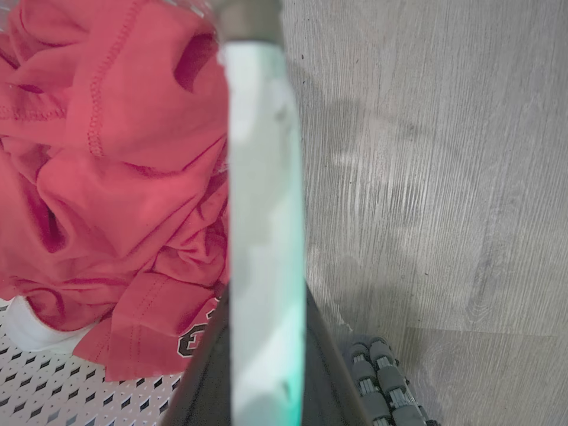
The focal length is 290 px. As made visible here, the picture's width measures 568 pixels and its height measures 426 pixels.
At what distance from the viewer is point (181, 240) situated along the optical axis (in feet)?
0.505

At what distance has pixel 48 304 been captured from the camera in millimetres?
169

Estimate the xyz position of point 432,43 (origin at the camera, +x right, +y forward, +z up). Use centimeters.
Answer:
(15.1, 30.2, 17.3)

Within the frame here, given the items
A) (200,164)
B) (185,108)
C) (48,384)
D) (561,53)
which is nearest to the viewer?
(185,108)

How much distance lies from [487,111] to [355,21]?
0.545 feet

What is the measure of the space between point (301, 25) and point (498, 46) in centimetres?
20.1

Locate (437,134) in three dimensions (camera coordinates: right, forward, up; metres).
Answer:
(0.163, 0.321, 0.084)

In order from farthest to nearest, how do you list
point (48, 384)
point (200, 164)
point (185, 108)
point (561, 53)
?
1. point (561, 53)
2. point (48, 384)
3. point (200, 164)
4. point (185, 108)

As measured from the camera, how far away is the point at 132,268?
0.513ft

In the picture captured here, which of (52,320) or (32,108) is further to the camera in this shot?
(52,320)

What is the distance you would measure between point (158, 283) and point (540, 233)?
402mm

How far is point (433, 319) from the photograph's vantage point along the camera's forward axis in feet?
1.196

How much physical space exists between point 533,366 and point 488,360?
58 millimetres

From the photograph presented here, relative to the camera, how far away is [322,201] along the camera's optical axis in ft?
1.097

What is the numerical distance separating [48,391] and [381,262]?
1.046 ft

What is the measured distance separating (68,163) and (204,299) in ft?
0.326

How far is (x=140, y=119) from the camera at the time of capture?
0.356 ft

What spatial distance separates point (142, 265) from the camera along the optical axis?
0.514ft

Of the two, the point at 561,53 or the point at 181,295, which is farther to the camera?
the point at 561,53

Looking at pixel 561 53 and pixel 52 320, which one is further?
pixel 561 53

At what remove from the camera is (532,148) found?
32.0cm

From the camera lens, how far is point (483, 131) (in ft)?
1.045

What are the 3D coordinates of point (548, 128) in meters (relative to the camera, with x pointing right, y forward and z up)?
(0.277, 0.314, 0.089)
